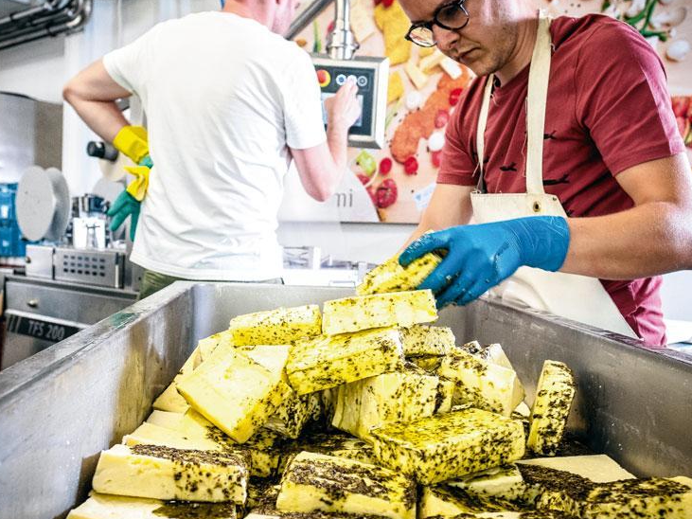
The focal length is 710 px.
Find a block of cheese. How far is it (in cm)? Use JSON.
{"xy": [642, 503], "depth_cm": 60.4}
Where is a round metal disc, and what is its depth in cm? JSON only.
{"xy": [35, 203], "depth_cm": 218.8}
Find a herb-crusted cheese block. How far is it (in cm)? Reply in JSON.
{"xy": [449, 444], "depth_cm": 65.4}
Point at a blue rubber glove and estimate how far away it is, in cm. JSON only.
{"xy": [489, 254], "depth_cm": 85.2}
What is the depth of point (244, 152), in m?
1.26
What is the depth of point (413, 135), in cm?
245.5
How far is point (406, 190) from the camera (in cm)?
248.5
